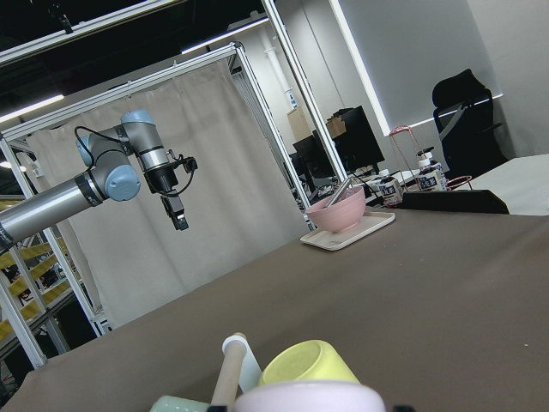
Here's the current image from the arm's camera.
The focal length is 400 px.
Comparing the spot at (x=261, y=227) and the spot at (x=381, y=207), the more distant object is the spot at (x=261, y=227).
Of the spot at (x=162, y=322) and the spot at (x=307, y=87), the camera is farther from the spot at (x=307, y=87).
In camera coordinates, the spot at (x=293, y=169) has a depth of 2.07 metres.
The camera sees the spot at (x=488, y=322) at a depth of 0.48 metres.
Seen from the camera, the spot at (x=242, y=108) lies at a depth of 2.01 metres.
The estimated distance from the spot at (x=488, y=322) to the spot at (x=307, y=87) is 1.10 metres.
